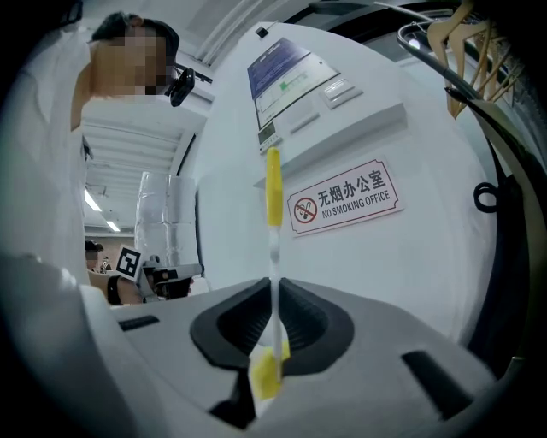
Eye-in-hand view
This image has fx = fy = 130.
What's the camera depth reading for the surface at <272, 131>? Give it in cm.
=> The camera is 33.5 centimetres from the surface at <272, 131>.
What's the camera depth reading for the surface at <199, 227>? Give it in cm.
=> The camera is 76.6 centimetres from the surface at <199, 227>.
What's the camera depth reading for the surface at <237, 253>? Give it in cm.
=> The camera is 49.0 centimetres from the surface at <237, 253>.
What's the camera depth reading for the surface at <265, 196>? Give it in cm.
=> The camera is 41.7 centimetres from the surface at <265, 196>.
